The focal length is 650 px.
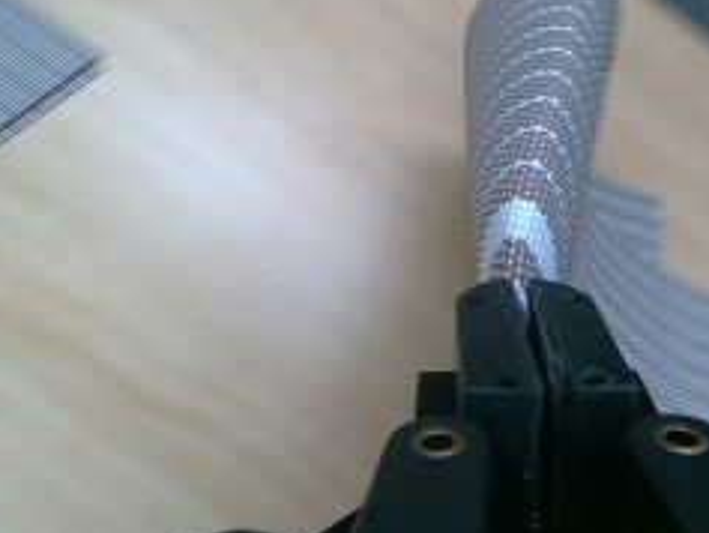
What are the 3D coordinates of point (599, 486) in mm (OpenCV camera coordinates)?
(30, 27, 75)

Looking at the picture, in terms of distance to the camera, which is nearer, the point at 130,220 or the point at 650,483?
the point at 650,483

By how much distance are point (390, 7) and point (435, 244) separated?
0.15m

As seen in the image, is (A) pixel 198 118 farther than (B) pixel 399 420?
Yes

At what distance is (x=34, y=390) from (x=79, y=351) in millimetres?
19

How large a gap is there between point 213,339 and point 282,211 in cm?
6.6

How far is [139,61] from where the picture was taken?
32.1cm

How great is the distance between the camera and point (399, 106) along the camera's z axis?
33.8 cm

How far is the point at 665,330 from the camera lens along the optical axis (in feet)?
1.01

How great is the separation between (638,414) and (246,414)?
0.20 m

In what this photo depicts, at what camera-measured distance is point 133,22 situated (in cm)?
32.9

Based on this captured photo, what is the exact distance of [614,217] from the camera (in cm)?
33.2

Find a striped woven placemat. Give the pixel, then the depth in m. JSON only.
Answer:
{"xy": [533, 139], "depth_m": 0.173}

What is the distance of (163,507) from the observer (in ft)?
0.79

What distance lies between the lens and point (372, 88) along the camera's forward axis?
0.34 meters

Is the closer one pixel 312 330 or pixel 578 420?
pixel 578 420

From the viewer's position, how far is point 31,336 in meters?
0.26

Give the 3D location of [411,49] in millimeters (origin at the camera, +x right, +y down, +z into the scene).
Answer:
(32, -118, 356)
